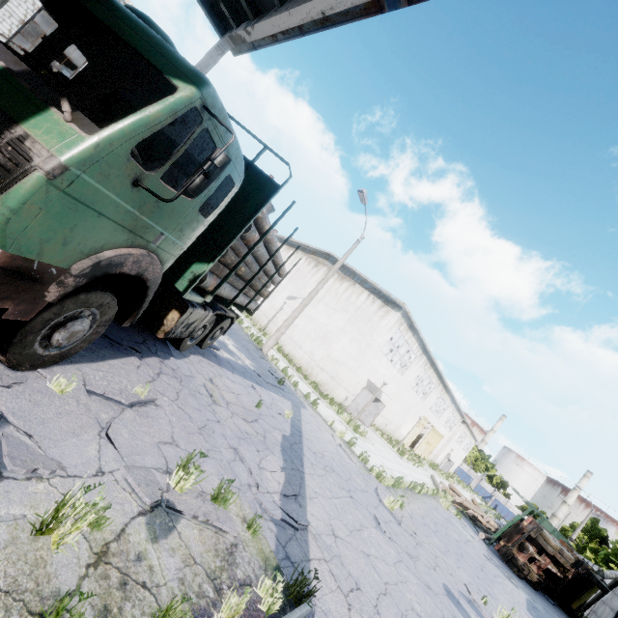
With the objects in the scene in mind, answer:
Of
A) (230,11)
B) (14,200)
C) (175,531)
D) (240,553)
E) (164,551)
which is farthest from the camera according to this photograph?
(230,11)

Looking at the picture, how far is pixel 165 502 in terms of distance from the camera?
11.3 feet

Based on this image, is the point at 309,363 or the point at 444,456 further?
the point at 444,456

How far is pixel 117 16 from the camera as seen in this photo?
2770 millimetres

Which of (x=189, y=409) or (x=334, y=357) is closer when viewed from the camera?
(x=189, y=409)

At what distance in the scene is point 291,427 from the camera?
9.40 metres

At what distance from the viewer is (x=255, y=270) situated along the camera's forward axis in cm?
800

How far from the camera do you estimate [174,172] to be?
3.88m

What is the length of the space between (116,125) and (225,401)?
611 cm

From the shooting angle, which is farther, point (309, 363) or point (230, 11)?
point (309, 363)

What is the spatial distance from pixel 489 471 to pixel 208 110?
96259 millimetres

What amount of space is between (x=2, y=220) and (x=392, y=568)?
8.14 metres

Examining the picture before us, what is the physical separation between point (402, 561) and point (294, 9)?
1241cm

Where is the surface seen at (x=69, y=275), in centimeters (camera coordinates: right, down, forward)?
(-229, -32, 295)

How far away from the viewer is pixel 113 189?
8.91 feet

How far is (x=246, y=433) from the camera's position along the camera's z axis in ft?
21.8

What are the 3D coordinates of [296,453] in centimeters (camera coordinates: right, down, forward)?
(-31, 367, 786)

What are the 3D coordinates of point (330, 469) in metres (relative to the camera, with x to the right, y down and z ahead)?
(0.61, 4.54, 8.73)

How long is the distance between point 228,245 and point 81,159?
271 cm

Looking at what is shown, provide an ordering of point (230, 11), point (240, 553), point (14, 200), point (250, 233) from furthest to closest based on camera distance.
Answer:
point (230, 11), point (250, 233), point (240, 553), point (14, 200)

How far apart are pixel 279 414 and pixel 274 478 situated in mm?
3856

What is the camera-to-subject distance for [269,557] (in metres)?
3.94

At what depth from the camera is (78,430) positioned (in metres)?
3.42
